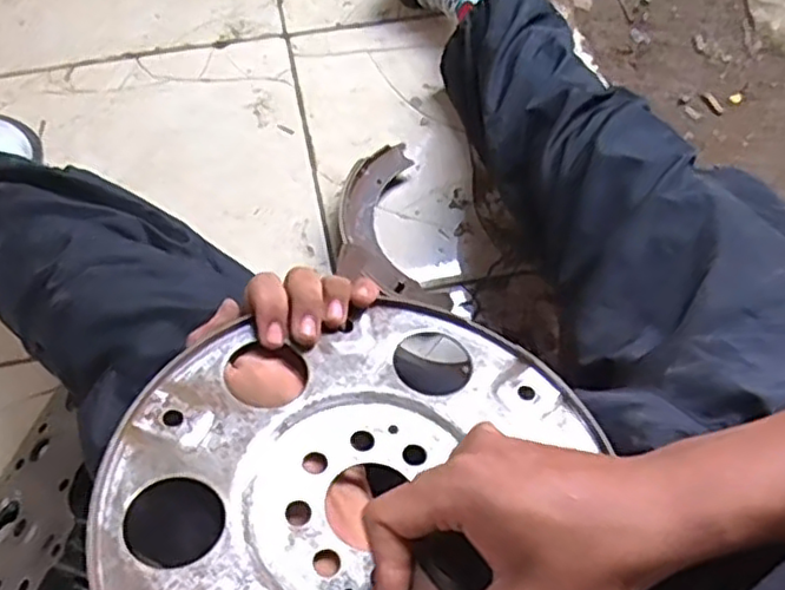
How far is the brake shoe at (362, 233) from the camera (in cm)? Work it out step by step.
Edge pixels: (400, 143), (448, 311)
Real span across the view ≈ 20.3 cm
Span in pixels = sqrt((448 - 400)^2 + (311 - 143)^2) = 175 px
Focal length ≈ 750 px
Depth = focal length * real span / span in pixels = 750 * 20.3 / 175 = 87.0 cm
